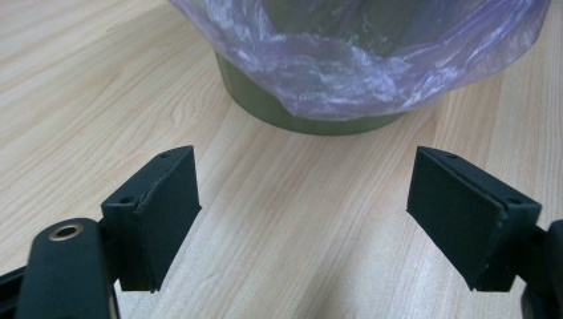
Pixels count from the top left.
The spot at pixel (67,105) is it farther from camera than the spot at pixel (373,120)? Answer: Yes
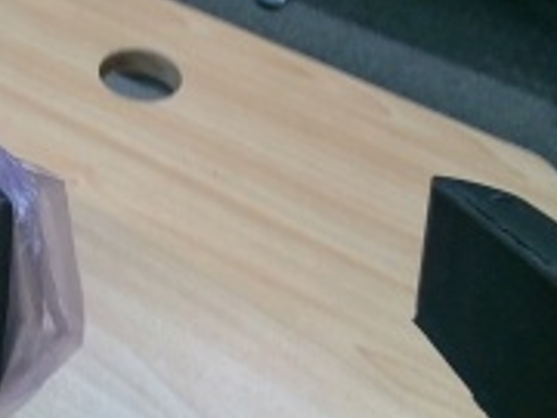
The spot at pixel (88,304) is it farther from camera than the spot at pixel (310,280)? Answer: No
